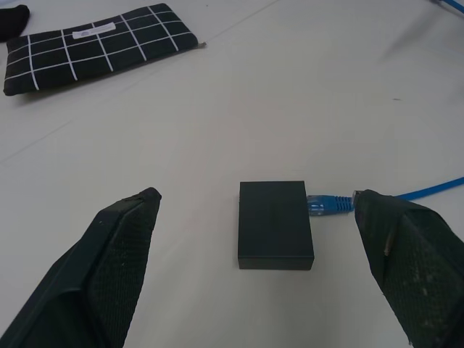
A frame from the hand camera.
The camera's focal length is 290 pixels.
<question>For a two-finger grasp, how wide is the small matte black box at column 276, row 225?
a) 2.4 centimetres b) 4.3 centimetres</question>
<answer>b)</answer>
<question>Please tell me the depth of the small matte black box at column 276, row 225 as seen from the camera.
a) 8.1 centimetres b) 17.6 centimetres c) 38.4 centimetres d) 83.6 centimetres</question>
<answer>b)</answer>
